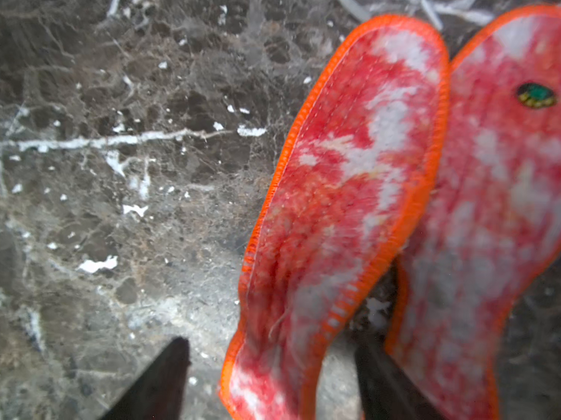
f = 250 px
<question>Based on this wrist cam shot, is the insole at (359, 162) left of where the TCP is now? (Y/N)</question>
<answer>N</answer>
<question>wrist view, how much up or down to line the jaws with the insole at (359, 162)? Answer in cm. No need to be exact. Reply in plain English.</question>
<answer>According to the wrist camera, the insole at (359, 162) sits relative to the claw's center line at 5 centimeters up.</answer>
